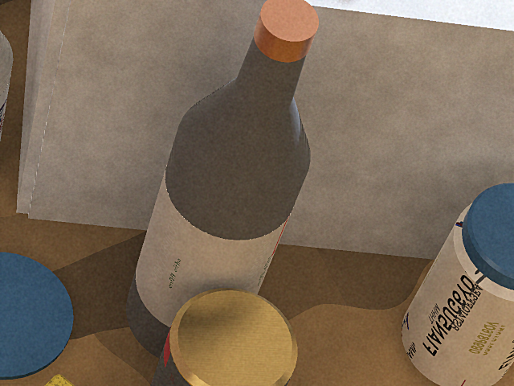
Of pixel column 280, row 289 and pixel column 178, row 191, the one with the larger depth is pixel column 280, row 289.
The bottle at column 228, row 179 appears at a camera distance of 980 millimeters.
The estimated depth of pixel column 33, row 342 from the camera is 1121 millimeters.
